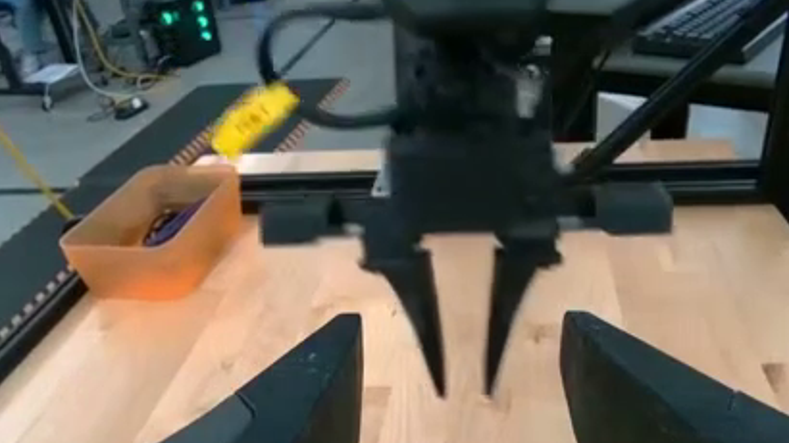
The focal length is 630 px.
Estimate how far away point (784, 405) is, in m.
0.44
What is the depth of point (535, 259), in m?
0.27
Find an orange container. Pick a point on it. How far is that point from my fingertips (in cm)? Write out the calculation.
Where the fingertips would meet: at (459, 347), depth ≈ 11.0 cm
Orange container: at (129, 270), depth ≈ 60.9 cm
Ahead = object depth − fingertip depth = 60.9 − 11.0 = 49.9 cm
Right of the fingertips ≈ -27.6 cm
Down from the fingertips ≈ 1.2 cm
Distance = √(ahead² + right² + down²) = √(49.9² + (-27.6)² + 1.2²) = 57.0 cm
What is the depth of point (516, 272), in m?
0.27
